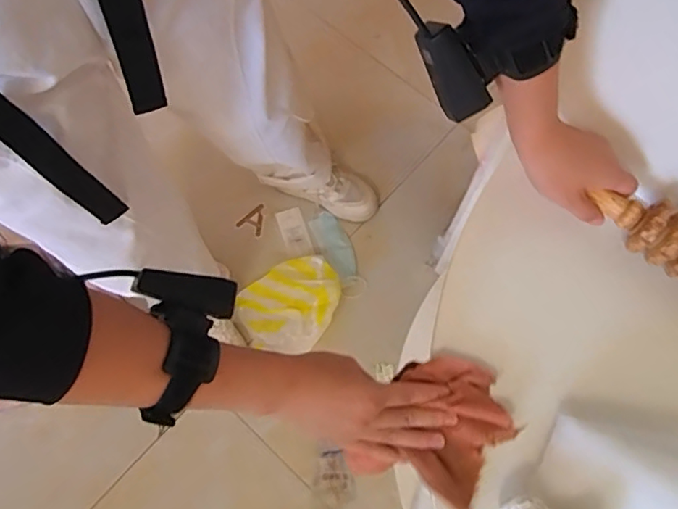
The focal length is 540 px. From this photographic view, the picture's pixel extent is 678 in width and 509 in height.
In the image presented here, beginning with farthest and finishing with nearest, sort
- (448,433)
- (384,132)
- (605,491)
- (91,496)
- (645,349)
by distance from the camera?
1. (384,132)
2. (91,496)
3. (645,349)
4. (448,433)
5. (605,491)

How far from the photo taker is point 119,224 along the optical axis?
2.017 ft

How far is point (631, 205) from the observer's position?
1.514 ft

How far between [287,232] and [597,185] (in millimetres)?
786

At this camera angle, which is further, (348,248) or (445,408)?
(348,248)

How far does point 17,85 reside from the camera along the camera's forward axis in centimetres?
42.5

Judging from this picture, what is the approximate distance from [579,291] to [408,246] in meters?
0.57

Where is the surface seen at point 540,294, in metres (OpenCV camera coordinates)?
(0.229, 0.045, 0.612)

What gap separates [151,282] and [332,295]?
67.9 centimetres

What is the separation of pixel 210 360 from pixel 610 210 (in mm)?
358

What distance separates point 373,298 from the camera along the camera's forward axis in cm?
115.4

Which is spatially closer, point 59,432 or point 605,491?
point 605,491

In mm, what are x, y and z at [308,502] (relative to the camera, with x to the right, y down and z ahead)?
(-60, 484, 1049)

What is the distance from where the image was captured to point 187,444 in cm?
106.5

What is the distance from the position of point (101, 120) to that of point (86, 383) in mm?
334

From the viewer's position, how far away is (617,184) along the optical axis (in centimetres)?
45.7

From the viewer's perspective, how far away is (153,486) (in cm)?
102.0

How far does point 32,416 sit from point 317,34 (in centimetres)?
106.0

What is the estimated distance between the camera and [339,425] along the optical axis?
1.386 feet

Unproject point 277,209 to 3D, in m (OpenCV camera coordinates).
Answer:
(-0.137, -0.100, 1.189)

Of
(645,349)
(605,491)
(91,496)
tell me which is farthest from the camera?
(91,496)

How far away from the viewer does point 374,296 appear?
45.41 inches
